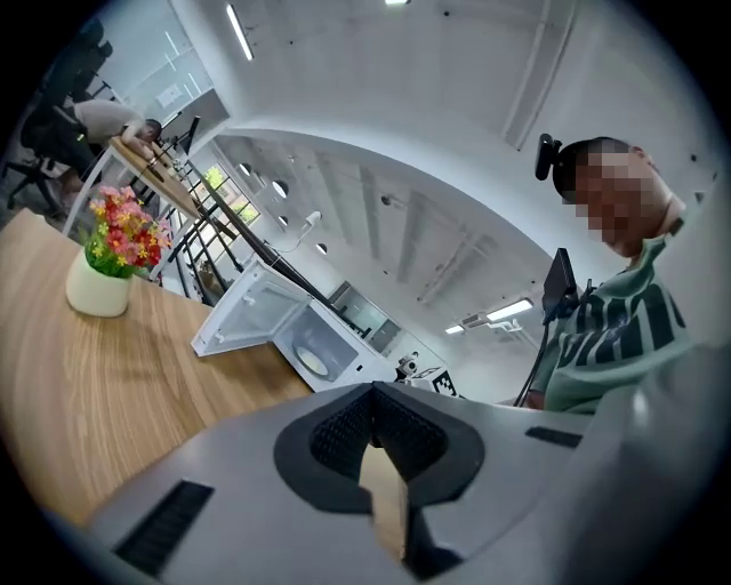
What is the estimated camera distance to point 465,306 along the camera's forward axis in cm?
446.7

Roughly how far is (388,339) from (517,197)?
6.055 m

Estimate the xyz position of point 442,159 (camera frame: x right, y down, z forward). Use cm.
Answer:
(60.6, -112.4, 112.2)

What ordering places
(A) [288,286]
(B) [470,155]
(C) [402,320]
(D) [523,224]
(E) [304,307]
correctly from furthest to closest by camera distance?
(C) [402,320] > (B) [470,155] > (D) [523,224] > (E) [304,307] > (A) [288,286]

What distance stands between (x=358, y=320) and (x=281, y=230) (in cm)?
526.4

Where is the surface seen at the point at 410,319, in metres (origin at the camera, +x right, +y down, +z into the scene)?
(1.589, 0.821, 6.312)

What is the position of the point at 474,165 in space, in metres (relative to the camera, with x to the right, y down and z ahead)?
(0.883, -1.099, 1.091)

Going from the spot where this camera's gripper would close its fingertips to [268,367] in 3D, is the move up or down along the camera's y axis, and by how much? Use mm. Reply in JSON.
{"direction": "down", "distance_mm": 170}

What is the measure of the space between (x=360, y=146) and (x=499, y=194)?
3.946ft

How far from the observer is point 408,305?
6.454m

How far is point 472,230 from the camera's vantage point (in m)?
2.575

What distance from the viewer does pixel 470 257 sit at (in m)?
3.097

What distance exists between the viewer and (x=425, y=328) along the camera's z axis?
20.312 feet

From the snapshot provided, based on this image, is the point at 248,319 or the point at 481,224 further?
the point at 481,224

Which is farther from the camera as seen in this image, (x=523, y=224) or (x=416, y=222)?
(x=416, y=222)

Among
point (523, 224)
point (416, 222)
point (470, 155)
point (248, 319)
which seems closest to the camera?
point (248, 319)

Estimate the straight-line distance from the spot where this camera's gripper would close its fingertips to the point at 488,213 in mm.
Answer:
1313

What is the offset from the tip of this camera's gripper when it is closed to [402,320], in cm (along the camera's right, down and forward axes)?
(128.2, 81.0, 622.4)

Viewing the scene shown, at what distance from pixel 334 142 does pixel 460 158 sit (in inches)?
46.82

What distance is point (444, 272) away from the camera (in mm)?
3962

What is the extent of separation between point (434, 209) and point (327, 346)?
3.196 metres

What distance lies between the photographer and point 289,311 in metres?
0.593

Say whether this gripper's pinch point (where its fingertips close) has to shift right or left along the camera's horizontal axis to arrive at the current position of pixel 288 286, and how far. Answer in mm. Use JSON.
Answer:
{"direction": "left", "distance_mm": 221}

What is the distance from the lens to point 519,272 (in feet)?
7.726

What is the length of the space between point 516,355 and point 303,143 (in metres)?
5.827

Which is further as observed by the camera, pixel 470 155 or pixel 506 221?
pixel 470 155

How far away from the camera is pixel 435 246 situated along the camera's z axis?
3623 mm
